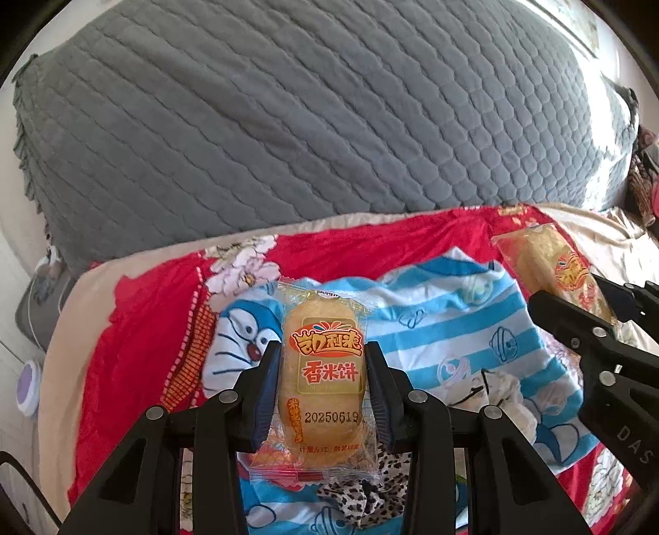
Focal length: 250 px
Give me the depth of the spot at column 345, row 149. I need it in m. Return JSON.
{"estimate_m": 0.356}

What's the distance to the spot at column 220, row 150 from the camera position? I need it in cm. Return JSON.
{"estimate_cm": 32.8}

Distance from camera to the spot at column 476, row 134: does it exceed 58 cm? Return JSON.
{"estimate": false}

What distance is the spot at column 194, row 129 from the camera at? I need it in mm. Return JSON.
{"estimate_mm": 296}

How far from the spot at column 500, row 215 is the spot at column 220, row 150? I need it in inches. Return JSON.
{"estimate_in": 18.4}

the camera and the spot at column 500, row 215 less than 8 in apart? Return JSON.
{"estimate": false}

